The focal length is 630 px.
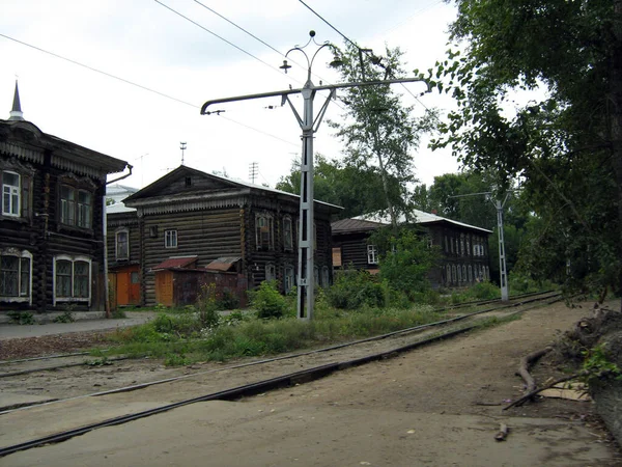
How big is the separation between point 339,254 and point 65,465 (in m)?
49.6

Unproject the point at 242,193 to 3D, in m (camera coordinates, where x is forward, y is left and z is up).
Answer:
(34.16, 3.75, 2.17)

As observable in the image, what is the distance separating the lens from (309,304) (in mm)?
16266

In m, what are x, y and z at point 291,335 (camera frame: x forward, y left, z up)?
(14.16, 0.43, -2.30)

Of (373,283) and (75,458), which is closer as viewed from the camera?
(75,458)

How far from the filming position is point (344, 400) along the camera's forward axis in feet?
24.6

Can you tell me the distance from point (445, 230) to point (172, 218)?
2659cm

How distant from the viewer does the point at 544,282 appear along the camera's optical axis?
10562 millimetres

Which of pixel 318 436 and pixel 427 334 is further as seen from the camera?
pixel 427 334

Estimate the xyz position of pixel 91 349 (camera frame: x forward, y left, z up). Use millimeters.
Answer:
(13852, 4835, -2549)

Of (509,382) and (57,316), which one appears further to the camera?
(57,316)

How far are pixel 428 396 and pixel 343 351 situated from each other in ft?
18.9

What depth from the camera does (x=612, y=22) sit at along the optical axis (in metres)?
8.63

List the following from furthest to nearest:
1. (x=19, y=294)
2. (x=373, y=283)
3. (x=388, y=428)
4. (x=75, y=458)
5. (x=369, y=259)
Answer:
1. (x=369, y=259)
2. (x=373, y=283)
3. (x=19, y=294)
4. (x=388, y=428)
5. (x=75, y=458)

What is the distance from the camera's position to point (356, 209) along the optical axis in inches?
2719

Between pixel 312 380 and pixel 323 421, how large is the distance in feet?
10.8

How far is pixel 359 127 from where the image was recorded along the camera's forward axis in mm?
37156

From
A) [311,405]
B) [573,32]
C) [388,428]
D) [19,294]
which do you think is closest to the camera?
[388,428]

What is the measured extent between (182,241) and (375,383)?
28371 millimetres

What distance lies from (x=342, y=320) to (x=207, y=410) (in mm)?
10692

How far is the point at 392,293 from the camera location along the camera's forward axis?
25.6 meters

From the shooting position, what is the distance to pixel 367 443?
5.25 meters

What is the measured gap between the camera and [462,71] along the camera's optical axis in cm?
973
